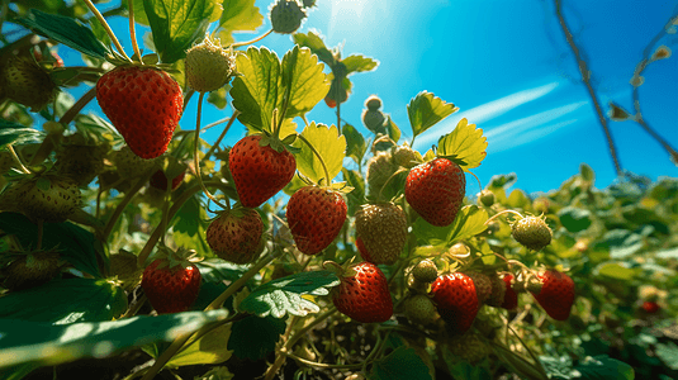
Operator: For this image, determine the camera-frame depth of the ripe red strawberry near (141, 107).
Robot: 6.0 inches.
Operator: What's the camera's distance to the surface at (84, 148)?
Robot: 8.2 inches.
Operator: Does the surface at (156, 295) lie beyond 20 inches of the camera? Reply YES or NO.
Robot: NO.
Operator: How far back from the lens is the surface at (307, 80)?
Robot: 6.8 inches.
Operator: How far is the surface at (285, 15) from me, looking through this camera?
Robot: 8.9 inches.
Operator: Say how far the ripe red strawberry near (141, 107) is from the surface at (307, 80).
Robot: 2.6 inches.
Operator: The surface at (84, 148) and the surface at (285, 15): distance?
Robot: 5.0 inches.
